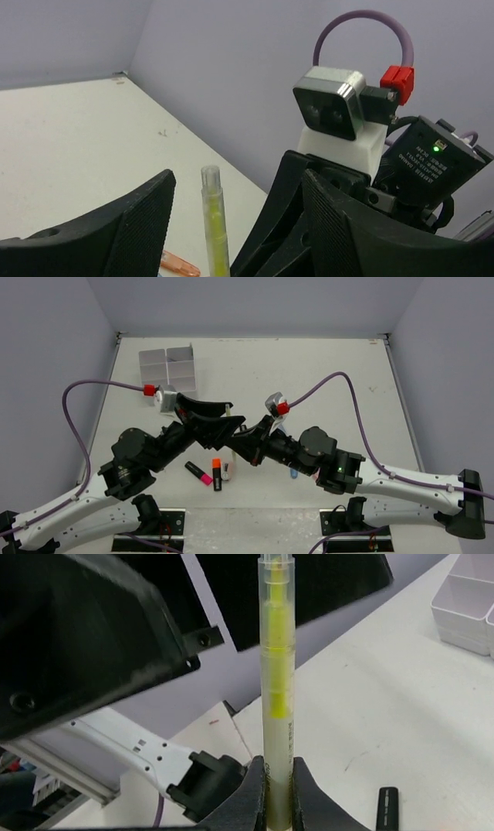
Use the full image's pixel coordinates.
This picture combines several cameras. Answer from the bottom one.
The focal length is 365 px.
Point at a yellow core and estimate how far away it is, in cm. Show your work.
Location: (276, 653)
Edges: (277, 563), (282, 717)
Span in pixels = sqrt((282 - 277)^2 + (717 - 563)^2) = 154 px
Actual span ≈ 4.2 cm
Distance from the camera = focal length * actual span / span in pixels = 365 * 4.2 / 154 = 10.0 cm
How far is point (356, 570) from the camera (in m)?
0.115
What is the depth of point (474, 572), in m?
0.538
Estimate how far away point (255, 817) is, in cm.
8.7
